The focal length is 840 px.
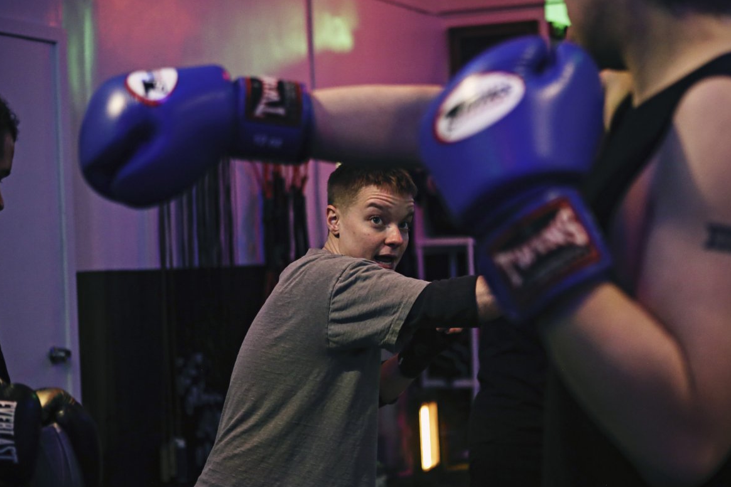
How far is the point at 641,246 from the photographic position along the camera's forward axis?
912 mm

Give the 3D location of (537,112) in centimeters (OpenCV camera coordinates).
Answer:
(17, -13, 85)

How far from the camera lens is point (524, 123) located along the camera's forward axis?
0.84m

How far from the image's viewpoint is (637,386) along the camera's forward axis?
795 mm

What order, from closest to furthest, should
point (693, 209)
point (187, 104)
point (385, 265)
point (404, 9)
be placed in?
point (693, 209), point (187, 104), point (385, 265), point (404, 9)

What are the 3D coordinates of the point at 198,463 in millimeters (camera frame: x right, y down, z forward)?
(-874, 1154, 4444)

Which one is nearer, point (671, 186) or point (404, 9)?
point (671, 186)

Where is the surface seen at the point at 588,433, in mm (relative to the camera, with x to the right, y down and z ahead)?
(273, 233, 1030)

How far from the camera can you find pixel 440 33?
703 centimetres

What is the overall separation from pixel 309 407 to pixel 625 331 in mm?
1200

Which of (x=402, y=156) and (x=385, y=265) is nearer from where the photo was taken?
(x=402, y=156)

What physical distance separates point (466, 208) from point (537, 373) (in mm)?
1634

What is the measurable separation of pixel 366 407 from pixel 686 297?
1209 millimetres

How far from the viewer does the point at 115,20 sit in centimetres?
441

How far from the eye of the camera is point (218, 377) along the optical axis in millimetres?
4546

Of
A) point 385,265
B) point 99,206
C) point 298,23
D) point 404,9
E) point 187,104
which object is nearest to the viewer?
point 187,104

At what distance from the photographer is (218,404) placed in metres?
4.49

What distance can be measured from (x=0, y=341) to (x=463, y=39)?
4533mm

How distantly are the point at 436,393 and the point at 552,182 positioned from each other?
601 centimetres

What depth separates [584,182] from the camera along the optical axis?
1041 millimetres

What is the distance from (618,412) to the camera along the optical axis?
816 millimetres

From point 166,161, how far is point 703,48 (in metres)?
0.65
